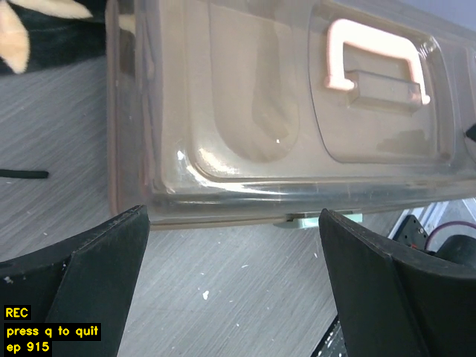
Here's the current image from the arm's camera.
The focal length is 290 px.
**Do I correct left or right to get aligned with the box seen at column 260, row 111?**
Right.

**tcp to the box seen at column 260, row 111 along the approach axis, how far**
0.073 m.

